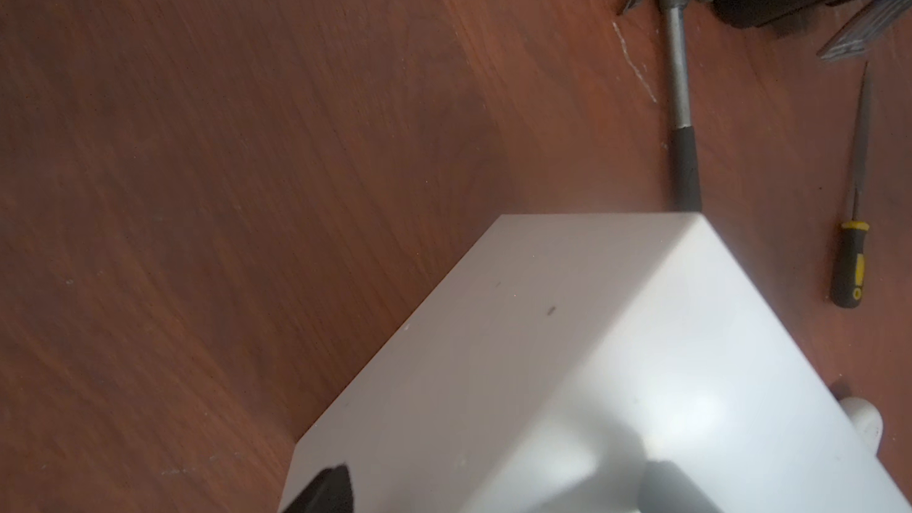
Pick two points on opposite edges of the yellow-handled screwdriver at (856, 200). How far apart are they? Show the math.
Real size ~ 16.3 cm
Endpoints: (845, 307), (870, 84)
Size in pixels = sqrt((870 - 845)**2 + (307 - 84)**2) = 224 px
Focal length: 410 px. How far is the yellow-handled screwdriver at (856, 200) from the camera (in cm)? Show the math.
Depth = focal length * real size / size in pixels = 410 * 16.3 / 224 = 29.8 cm
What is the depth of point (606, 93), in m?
0.251
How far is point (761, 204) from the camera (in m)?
0.296
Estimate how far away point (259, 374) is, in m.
0.200
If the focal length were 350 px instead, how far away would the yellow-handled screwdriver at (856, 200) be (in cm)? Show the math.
Depth = focal length * real size / size in pixels = 350 * 16.3 / 224 = 25.5 cm
